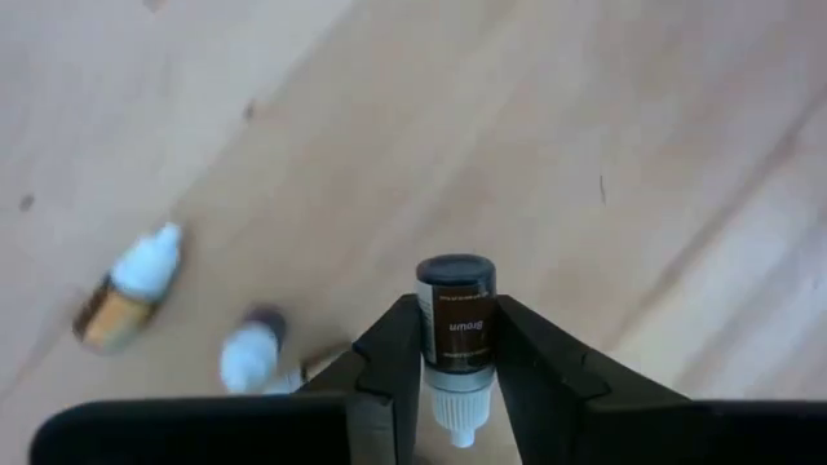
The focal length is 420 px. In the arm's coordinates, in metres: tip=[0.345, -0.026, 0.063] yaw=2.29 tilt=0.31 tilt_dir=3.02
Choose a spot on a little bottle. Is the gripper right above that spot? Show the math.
Little bottle: at (122, 305)
Spot straight below the gripper: (455, 309)
Offset right in the picture ≈ -0.099 m
Offset up in the picture ≈ -0.009 m
Picture right, in the arm's axes = (cos(yaw), sin(yaw)) = (cos(2.29), sin(2.29)) = (-0.659, 0.752)
Picture up, in the arm's axes = (-sin(yaw), cos(yaw)) = (-0.752, -0.659)
Move = offset right × picture right + offset up × picture up = -0.099 × (-0.659, 0.752) + (-0.009) × (-0.752, -0.659) = (0.072, -0.069) m
Target = tip + move = (0.345, -0.026) + (0.072, -0.069) = (0.417, -0.095) m
Length of the move = √(0.072² + (-0.069)²) = 0.100 m
Lined up (within 0.02 m)? 0.100 ≥ 0.02, so no
